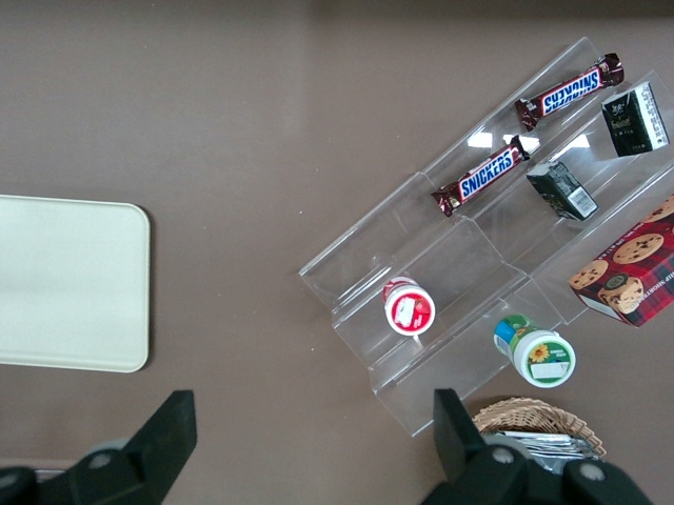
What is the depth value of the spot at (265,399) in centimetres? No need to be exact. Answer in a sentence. In this image, the depth of the spot at (265,399) is roughly 64 centimeters.
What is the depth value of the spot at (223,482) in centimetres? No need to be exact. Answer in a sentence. In this image, the depth of the spot at (223,482) is roughly 66 centimeters.
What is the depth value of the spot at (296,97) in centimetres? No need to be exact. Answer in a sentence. In this image, the depth of the spot at (296,97) is roughly 58 centimeters.
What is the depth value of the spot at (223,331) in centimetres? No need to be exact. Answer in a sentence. In this image, the depth of the spot at (223,331) is roughly 63 centimeters.
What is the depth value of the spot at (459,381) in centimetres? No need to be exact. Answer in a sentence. In this image, the depth of the spot at (459,381) is roughly 53 centimeters.
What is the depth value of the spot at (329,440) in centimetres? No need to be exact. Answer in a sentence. In this image, the depth of the spot at (329,440) is roughly 65 centimeters.
